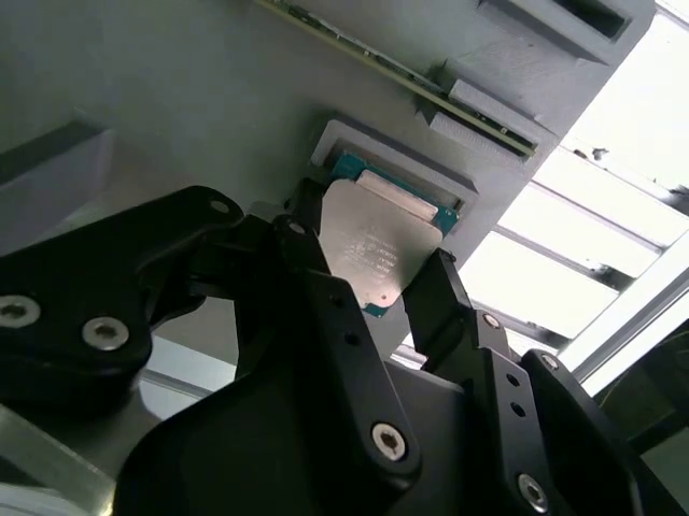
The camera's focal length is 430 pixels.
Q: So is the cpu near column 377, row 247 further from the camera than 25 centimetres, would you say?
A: no
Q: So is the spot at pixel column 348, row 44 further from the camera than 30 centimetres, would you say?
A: no
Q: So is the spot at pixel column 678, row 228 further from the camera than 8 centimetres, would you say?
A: yes
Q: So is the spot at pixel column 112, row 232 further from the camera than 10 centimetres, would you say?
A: no
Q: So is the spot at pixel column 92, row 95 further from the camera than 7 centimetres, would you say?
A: yes
